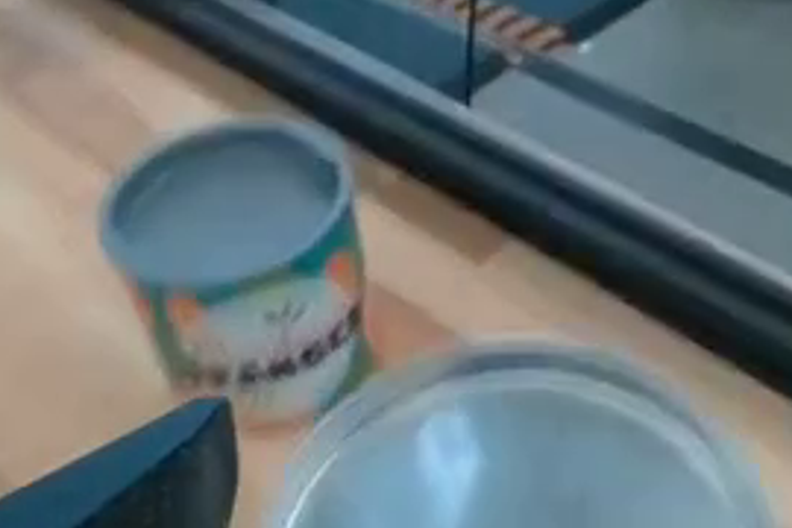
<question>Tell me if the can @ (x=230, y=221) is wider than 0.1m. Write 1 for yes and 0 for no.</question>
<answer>0</answer>
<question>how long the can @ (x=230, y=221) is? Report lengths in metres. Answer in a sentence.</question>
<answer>Tip to tip, the can @ (x=230, y=221) measures about 0.08m.</answer>
